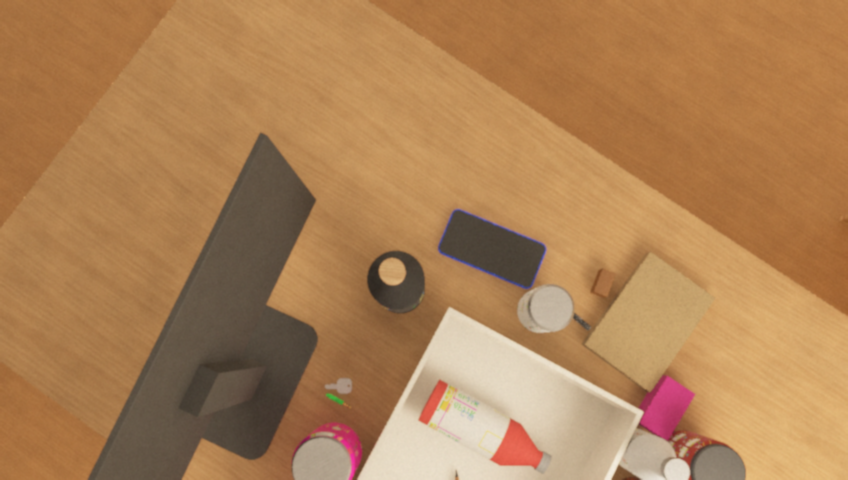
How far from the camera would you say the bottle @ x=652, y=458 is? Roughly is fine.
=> The z-distance from the camera to the bottle @ x=652, y=458 is 955 millimetres.
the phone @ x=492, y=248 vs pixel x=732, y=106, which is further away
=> Comparing how far the phone @ x=492, y=248 and pixel x=732, y=106 are from the camera, the farther is pixel x=732, y=106.
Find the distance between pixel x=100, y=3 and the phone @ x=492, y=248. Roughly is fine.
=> A straight line from pixel x=100, y=3 to the phone @ x=492, y=248 would be 1302 millimetres long.
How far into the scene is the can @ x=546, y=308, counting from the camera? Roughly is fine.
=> The camera is separated from the can @ x=546, y=308 by 1038 millimetres.
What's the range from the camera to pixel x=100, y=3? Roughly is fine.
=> The estimated depth of pixel x=100, y=3 from the camera is 1868 millimetres.
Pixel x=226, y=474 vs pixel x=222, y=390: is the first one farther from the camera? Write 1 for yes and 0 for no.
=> 1
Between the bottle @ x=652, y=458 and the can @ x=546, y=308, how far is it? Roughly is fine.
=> A straight line from the can @ x=546, y=308 to the bottle @ x=652, y=458 would be 235 millimetres long.
